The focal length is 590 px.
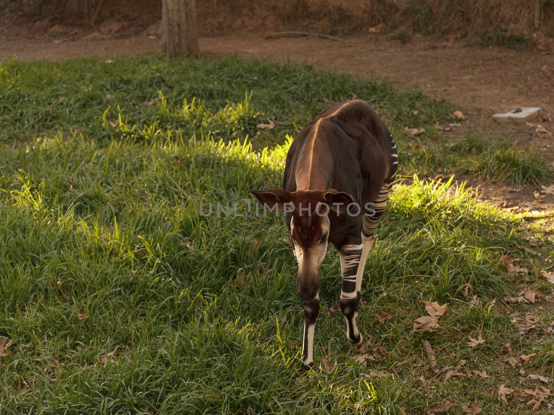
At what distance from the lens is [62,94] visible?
8369mm

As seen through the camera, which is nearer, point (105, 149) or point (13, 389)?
point (13, 389)

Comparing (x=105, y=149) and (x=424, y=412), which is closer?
(x=424, y=412)

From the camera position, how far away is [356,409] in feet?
11.7

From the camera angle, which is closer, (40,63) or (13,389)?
(13,389)

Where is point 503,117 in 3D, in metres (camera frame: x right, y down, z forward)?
(3.09, -1.24, 8.05)

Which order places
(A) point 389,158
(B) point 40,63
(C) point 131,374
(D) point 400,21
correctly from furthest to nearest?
(D) point 400,21 > (B) point 40,63 > (A) point 389,158 > (C) point 131,374

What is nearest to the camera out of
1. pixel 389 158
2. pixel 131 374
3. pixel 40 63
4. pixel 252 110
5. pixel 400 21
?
pixel 131 374

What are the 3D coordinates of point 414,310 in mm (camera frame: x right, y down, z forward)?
(1056, 791, 4554)

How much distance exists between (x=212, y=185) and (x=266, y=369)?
246 cm

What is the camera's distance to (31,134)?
7530 mm

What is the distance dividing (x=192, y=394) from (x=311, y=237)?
1.24m

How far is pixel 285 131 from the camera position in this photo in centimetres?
759

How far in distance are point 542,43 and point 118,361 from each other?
9675 mm

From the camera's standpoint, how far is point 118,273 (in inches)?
184

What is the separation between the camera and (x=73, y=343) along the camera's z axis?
412 centimetres

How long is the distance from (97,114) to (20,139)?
1.00 m

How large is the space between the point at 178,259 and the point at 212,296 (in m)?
0.48

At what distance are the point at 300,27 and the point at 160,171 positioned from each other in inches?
288

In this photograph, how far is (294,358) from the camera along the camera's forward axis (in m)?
3.91

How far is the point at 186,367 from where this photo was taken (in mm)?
3713

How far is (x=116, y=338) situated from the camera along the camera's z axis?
4190 mm

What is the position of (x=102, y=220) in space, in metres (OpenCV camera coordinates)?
(-1.55, 0.12, 5.31)
